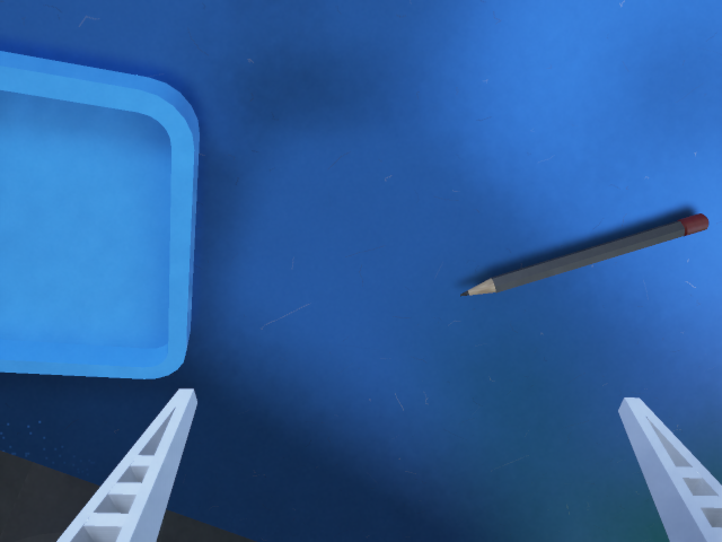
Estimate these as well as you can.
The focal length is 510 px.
**Question:** I'd like the distance from the camera to the pencil at pixel (592, 255). In centimetres, please.
**Answer:** 23.0

**Question:** Which has more distance from the camera: point (29, 446) or point (104, 54)?
**Answer:** point (29, 446)

**Question:** depth of point (524, 258)
In centimetres, please.
**Answer:** 23.4

**Question:** Can you tell how far point (707, 44) is from the camera in centimetres?
**Answer:** 18.9

**Question:** Is point (663, 314) nearer than 10 cm to the camera or not? Reply YES or NO.
**Answer:** NO

**Question:** In this picture, how far from the camera is point (601, 218) in centimetres?
**Answer:** 22.7

